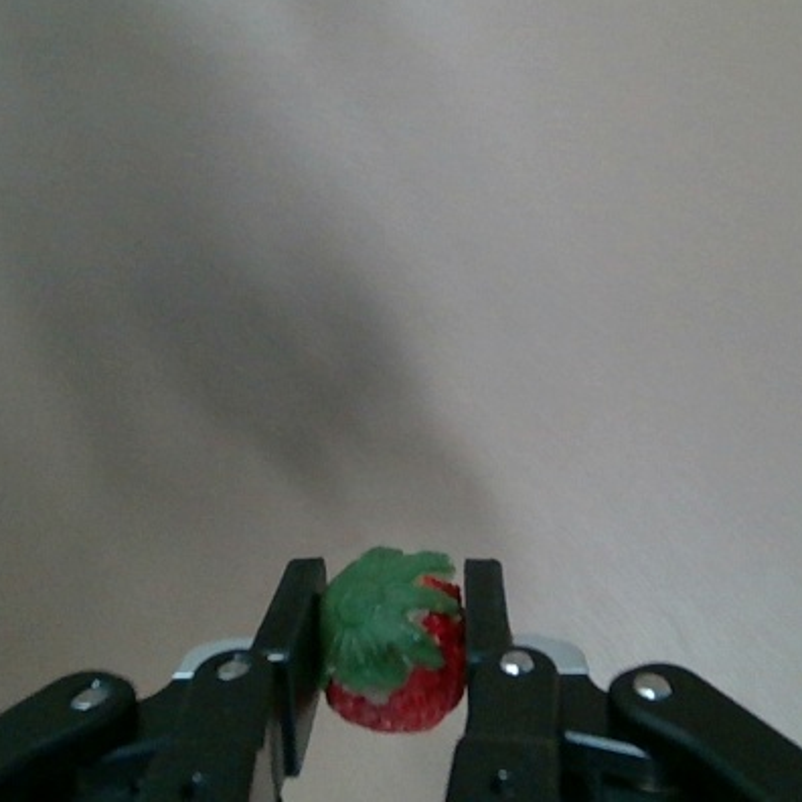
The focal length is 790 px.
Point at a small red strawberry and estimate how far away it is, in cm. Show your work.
Location: (389, 610)
Endpoints: (388, 549), (396, 729)
Apparent size = √((396 − 388)² + (729 − 549)²) = 180 px
Physical size ≈ 3.1 cm
Distance = focal length × physical size / apparent size = 790 × 3.1 / 180 = 13.6 cm
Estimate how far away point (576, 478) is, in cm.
24.8
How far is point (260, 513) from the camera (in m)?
0.245
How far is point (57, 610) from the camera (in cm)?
24.0
